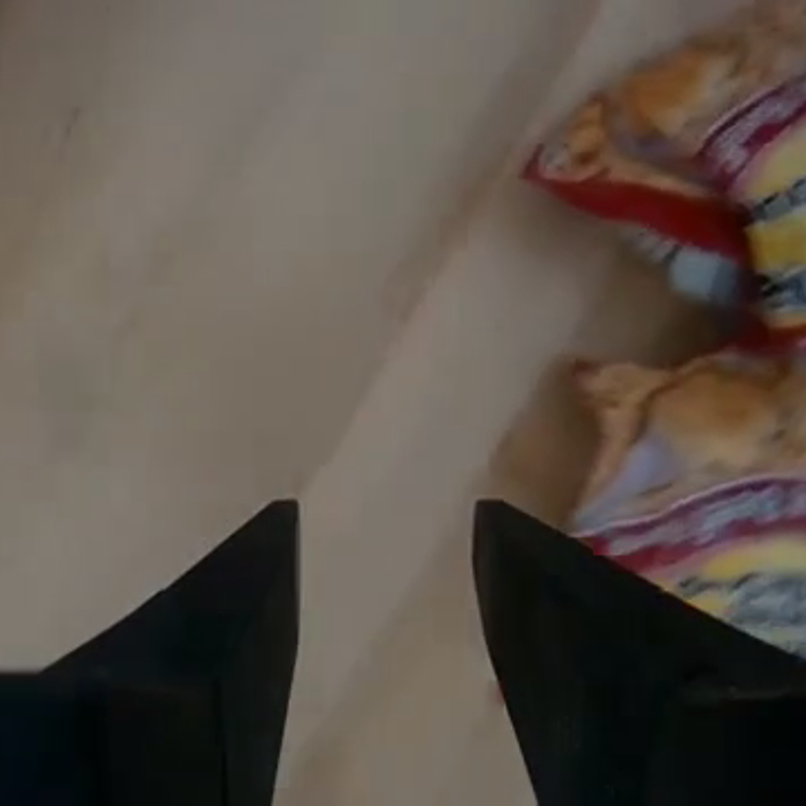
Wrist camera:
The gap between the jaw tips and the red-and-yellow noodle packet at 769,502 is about 15 centimeters.
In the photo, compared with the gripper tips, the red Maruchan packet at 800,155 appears higher.
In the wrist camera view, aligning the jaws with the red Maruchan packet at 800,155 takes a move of 11 centimeters right and 5 centimeters up.
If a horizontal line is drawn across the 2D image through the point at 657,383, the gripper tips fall below it.
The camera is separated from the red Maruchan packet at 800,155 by 18 centimeters.
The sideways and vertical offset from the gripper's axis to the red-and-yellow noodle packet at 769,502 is 11 centimeters right and 4 centimeters down.
